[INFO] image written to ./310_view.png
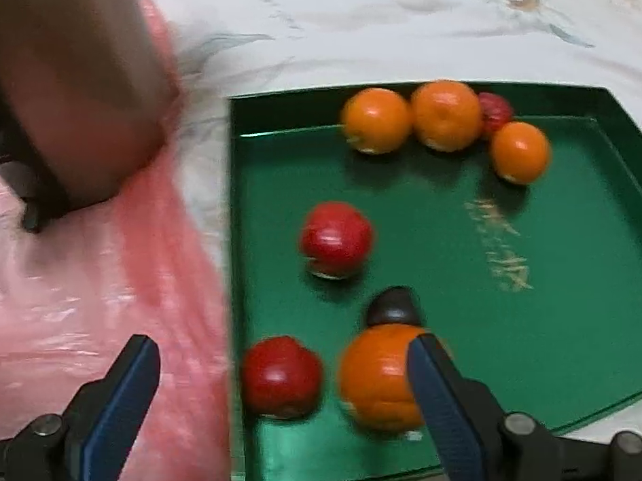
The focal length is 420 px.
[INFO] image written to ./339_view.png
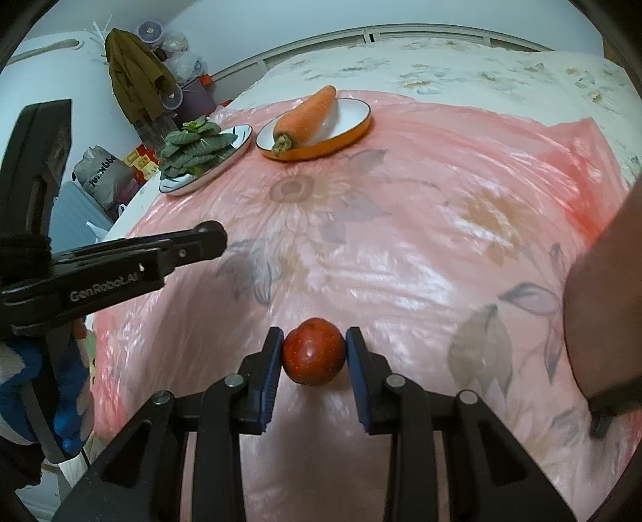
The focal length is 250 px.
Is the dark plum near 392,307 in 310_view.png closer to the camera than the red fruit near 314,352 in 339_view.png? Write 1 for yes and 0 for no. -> 0
